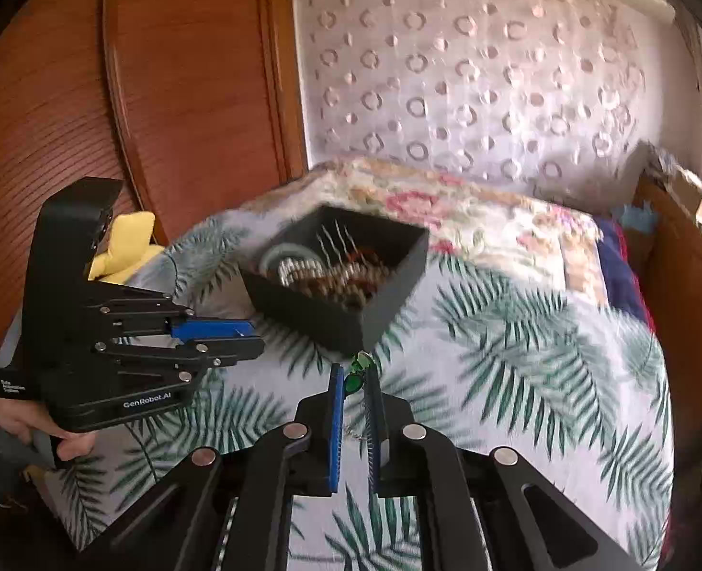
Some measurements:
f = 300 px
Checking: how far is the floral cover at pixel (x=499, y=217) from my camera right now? 98.6 cm.
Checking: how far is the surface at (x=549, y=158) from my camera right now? 145.3 cm.
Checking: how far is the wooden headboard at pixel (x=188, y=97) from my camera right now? 74.4 cm.
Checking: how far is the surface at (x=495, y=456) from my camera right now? 6.1 cm.
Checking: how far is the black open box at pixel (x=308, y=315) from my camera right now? 22.5 cm.
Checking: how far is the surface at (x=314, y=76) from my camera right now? 179.9 cm.
